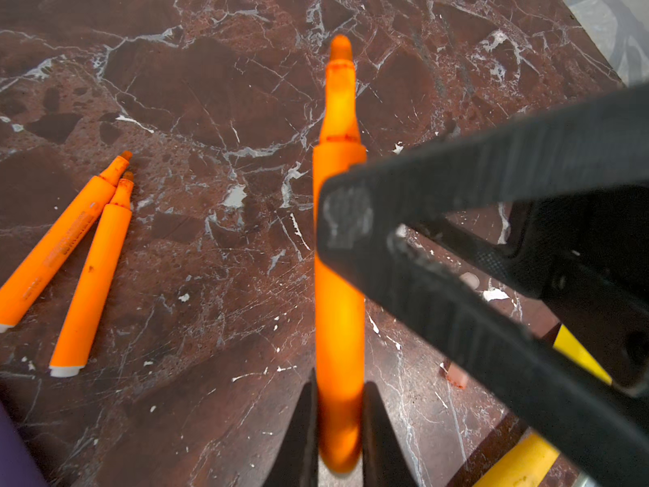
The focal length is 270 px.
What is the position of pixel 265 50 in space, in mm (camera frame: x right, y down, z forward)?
(-55, -169, 260)

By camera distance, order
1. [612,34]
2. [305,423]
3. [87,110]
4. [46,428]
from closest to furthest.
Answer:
1. [305,423]
2. [46,428]
3. [87,110]
4. [612,34]

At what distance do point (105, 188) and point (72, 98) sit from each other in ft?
0.269

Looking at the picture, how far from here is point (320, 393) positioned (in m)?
0.077

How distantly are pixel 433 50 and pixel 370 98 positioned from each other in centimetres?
11.3

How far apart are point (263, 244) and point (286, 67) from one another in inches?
6.40

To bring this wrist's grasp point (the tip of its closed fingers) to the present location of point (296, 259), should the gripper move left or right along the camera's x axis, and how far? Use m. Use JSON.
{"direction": "left", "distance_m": 0.027}

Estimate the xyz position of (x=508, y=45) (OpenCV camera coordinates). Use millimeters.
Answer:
(238, -239, 336)

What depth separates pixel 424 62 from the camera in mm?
298

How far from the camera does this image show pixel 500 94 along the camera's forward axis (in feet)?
1.020

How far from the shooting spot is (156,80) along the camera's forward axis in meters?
0.231

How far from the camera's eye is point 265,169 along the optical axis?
231mm

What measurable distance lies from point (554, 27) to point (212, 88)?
1.555 feet

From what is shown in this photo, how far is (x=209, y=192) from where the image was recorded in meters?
0.217

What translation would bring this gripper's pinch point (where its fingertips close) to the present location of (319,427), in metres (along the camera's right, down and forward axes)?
(-0.007, -0.002, -0.017)

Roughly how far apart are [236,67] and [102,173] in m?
0.137

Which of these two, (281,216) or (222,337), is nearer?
(222,337)

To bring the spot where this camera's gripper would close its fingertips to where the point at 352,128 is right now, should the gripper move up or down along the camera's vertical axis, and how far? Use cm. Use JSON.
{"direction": "up", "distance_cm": 7.9}

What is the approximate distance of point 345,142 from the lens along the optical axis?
70mm

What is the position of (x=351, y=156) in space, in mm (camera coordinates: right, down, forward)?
(7, -21, 70)

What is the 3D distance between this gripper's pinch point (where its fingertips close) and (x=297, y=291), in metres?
0.121

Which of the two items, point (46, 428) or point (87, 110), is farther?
point (87, 110)

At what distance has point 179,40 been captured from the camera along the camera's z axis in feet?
0.803

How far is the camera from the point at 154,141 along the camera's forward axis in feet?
0.718

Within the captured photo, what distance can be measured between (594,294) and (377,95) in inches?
9.88

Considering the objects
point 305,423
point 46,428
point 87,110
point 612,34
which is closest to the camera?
point 305,423

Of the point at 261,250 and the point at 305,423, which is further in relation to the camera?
the point at 261,250
